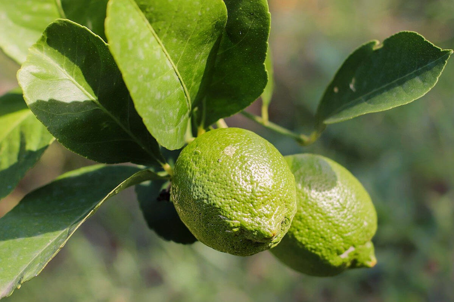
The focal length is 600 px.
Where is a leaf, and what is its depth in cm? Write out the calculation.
Pixel: (84, 97)
Edge pixels: (39, 40), (147, 165)
Span in the image = sqrt((147 - 39)**2 + (165 - 40)**2) = 165 px
Actual span ~ 6.7 cm
Distance from the camera = focal length * actual span / span in the image = 600 * 6.7 / 165 = 24.4 cm
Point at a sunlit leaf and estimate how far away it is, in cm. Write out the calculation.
Pixel: (382, 77)
Edge pixels: (317, 110), (450, 50)
Span in the image = sqrt((450 - 317)**2 + (110 - 50)**2) = 146 px
Actual span ~ 6.8 cm
Distance from the camera = focal length * actual span / span in the image = 600 * 6.8 / 146 = 27.9 cm
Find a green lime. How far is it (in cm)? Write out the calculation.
Pixel: (234, 191)
Edge pixels: (193, 141), (277, 243)
Span in the image = sqrt((277 - 193)**2 + (243 - 141)**2) = 132 px
Actual span ~ 5.2 cm
Distance from the camera = focal length * actual span / span in the image = 600 * 5.2 / 132 = 23.6 cm
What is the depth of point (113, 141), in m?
0.264
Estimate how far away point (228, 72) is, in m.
0.263
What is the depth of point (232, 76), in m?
0.264
